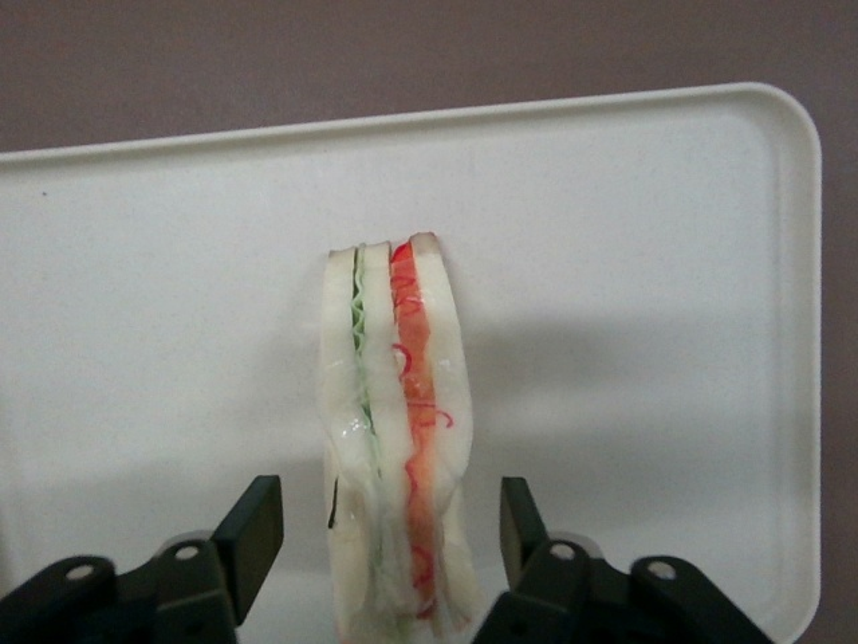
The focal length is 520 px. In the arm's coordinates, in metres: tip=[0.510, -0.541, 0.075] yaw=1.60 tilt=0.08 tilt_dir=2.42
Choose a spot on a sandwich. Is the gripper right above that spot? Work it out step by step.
Sandwich: at (396, 443)
Going straight down, the gripper lands at: (394, 495)
Gap right in the image: about 0.001 m
Gap up in the image: about 0.018 m
Image right, in the arm's axes = (cos(yaw), sin(yaw)) = (cos(1.60), sin(1.60)) = (-0.029, 1.000)
Image up, in the arm's axes = (-sin(yaw), cos(yaw)) = (-1.000, -0.029)
Move = gap right * image right + gap up * image up = 0.001 * (-0.029, 1.000) + 0.018 * (-1.000, -0.029) = (-0.018, 0.000) m
Goal = tip + move = (0.510, -0.541) + (-0.018, 0.000) = (0.492, -0.541) m
Distance to move = sqrt((-0.018)^2 + 0.000^2) = 0.018 m
Lined up (within 0.02 m)? 0.018 < 0.02, so yes
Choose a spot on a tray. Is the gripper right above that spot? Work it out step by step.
Tray: at (644, 269)
Going straight down, the gripper lands at: (394, 495)
Gap right in the image: about 0.111 m
Gap up in the image: about 0.070 m
Image right, in the arm's axes = (cos(yaw), sin(yaw)) = (cos(1.60), sin(1.60)) = (-0.029, 1.000)
Image up, in the arm's axes = (-sin(yaw), cos(yaw)) = (-1.000, -0.029)
Move = gap right * image right + gap up * image up = 0.111 * (-0.029, 1.000) + 0.070 * (-1.000, -0.029) = (-0.073, 0.109) m
Goal = tip + move = (0.510, -0.541) + (-0.073, 0.109) = (0.437, -0.432) m
Distance to move = sqrt((-0.073)^2 + 0.109^2) = 0.131 m
Lined up (within 0.02 m)? 0.131 >= 0.02, so no
